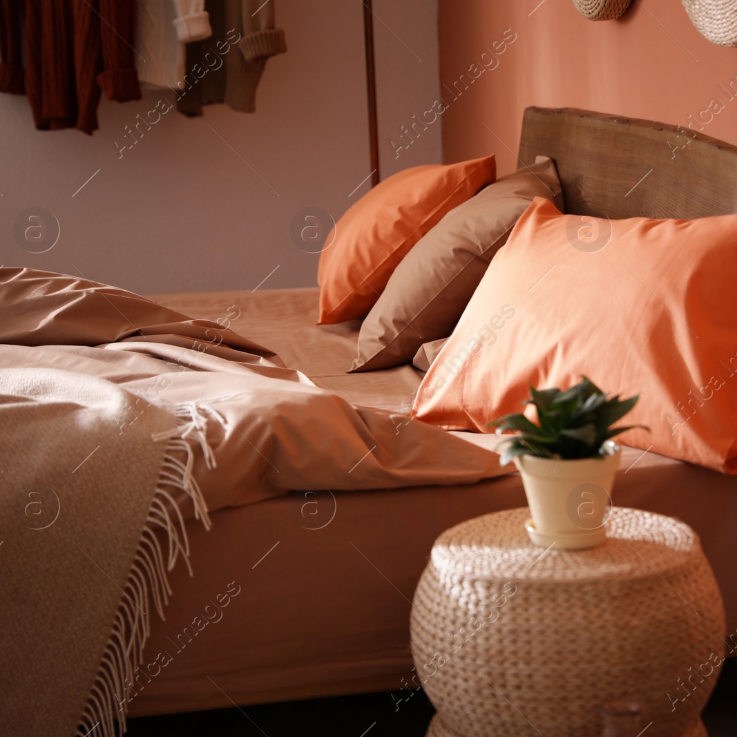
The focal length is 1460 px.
would the ceramic flower pot be more than 0.35 m across
No
Could you estimate how far the bed seen at (x=395, y=532) is from the camera? I need it in m. Round it. Just the number.
2.3
Does the width of the white potted plant seen at (x=567, y=461) exceed 0.07 m?
Yes
Measure the white potted plant seen at (x=567, y=461) to the bed seen at (x=395, y=532), straight line. I need it in m. Round it. Just the number.
0.4
Out of the ceramic flower pot and the wooden headboard, which is closer in?
ceramic flower pot
